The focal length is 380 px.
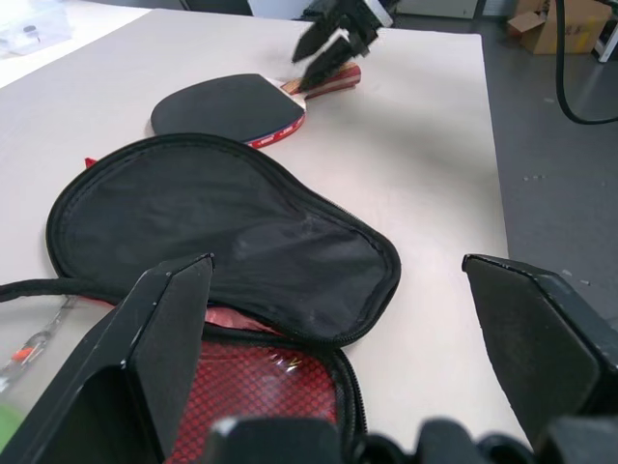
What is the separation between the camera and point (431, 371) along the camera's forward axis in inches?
8.46

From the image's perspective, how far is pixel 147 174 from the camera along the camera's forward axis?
32.5cm

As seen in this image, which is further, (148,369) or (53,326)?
(53,326)

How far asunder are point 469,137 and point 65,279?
37.2 cm

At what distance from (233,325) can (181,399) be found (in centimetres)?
14.4

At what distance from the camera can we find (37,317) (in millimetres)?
237

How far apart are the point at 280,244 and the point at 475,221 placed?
0.512 ft

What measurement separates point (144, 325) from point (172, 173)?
28.7cm

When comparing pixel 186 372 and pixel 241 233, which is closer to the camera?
pixel 186 372

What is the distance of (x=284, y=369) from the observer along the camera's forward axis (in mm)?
207

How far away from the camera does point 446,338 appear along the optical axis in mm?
230

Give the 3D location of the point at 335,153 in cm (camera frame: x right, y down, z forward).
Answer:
(2.5, -7.8, 36.6)

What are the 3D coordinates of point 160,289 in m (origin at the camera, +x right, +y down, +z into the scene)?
(-0.028, 0.010, 0.071)

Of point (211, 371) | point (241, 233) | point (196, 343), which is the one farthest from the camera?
point (241, 233)

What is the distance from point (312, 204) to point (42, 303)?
0.20 metres

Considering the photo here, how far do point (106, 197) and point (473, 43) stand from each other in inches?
21.53

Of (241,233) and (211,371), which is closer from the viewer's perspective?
(211,371)

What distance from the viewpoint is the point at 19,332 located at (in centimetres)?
23.0

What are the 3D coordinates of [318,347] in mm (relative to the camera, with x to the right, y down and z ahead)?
(5, 62, 208)

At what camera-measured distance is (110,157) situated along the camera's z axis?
335mm

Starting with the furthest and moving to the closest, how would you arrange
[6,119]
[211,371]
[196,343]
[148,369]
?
1. [6,119]
2. [211,371]
3. [196,343]
4. [148,369]

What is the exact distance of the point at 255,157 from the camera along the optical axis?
34.1 centimetres

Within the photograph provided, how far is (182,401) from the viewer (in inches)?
2.95
